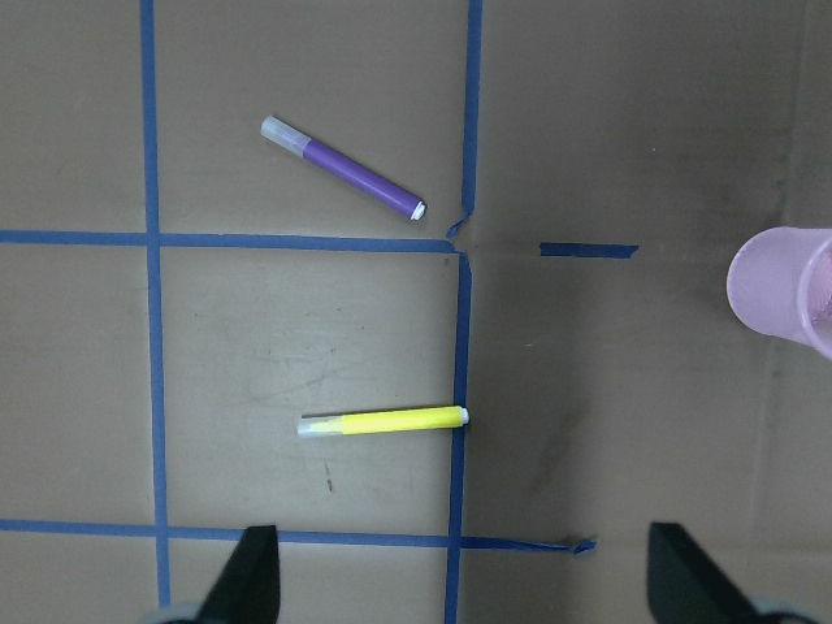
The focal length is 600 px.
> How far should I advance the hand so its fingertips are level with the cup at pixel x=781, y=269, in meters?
0.231 m
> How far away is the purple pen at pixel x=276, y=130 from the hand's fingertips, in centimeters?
36.3 cm
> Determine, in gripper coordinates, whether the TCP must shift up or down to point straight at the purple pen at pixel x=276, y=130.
up
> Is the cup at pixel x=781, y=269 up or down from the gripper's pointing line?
up
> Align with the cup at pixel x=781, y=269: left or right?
right
